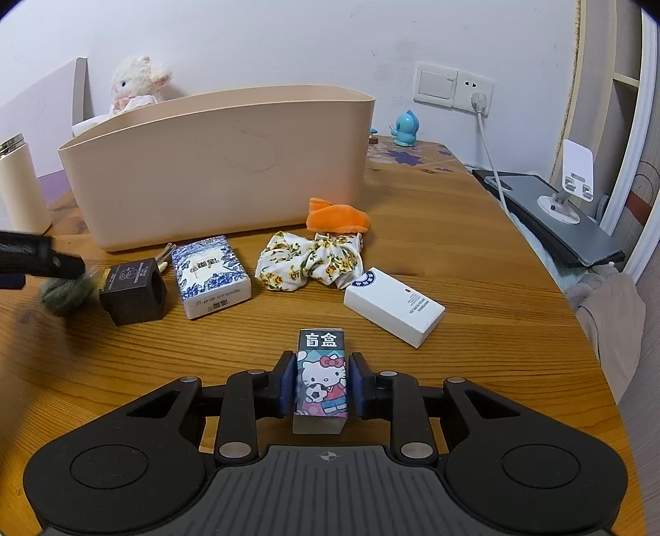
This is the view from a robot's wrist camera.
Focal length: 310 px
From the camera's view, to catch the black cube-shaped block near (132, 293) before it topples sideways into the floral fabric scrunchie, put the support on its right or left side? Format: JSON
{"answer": "right"}
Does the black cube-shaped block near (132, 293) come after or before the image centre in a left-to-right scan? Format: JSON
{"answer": "before"}
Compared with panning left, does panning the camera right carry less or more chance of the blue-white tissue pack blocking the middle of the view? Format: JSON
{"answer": "less"}
